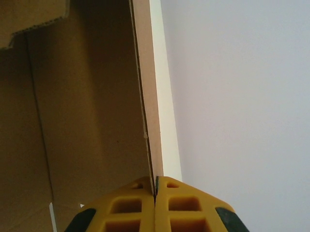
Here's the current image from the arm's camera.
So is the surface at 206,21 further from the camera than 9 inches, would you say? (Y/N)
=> Y
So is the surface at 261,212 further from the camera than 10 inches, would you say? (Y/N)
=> Y
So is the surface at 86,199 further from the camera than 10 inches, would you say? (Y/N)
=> N
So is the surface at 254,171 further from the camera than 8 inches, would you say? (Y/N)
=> Y
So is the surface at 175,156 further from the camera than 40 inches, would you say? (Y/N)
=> N
